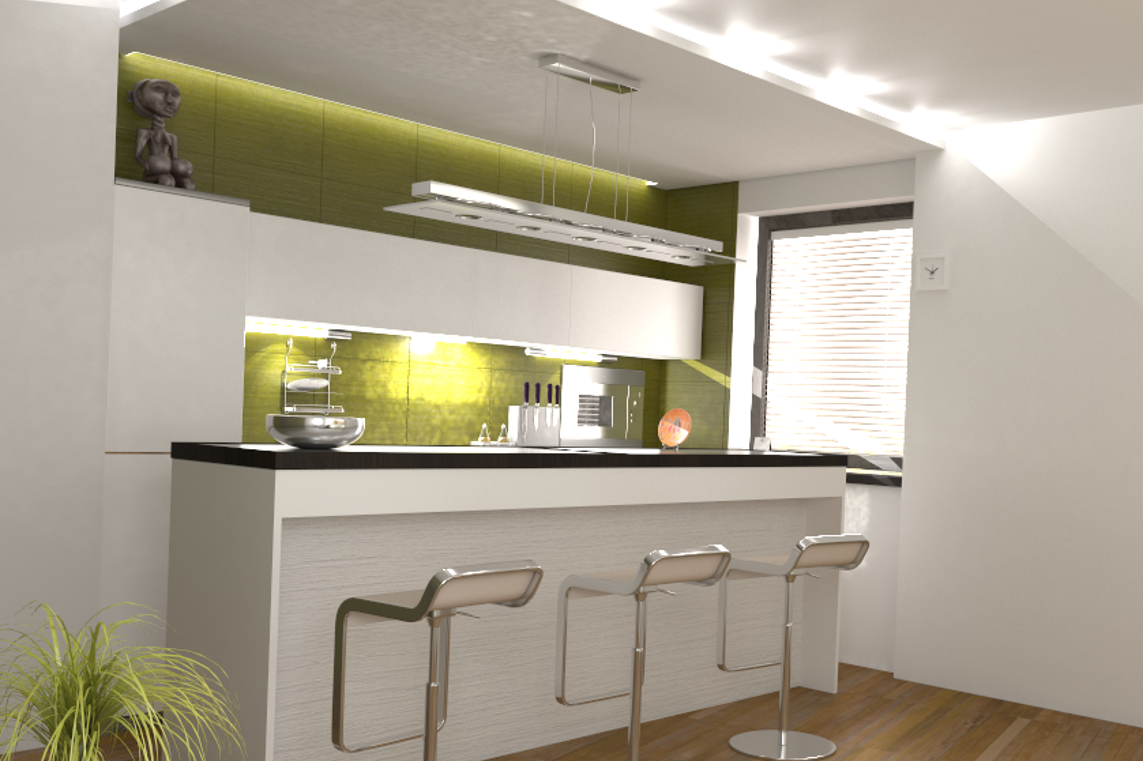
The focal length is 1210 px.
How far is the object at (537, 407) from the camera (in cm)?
645.6
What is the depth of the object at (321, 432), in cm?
399.3
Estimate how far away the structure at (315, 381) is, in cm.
556.6
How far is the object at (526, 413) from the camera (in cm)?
639.7
